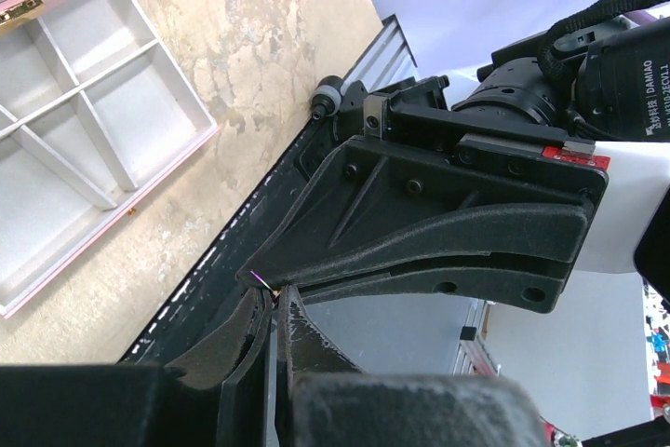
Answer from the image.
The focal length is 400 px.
The drawer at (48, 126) is positioned to the gripper's left.
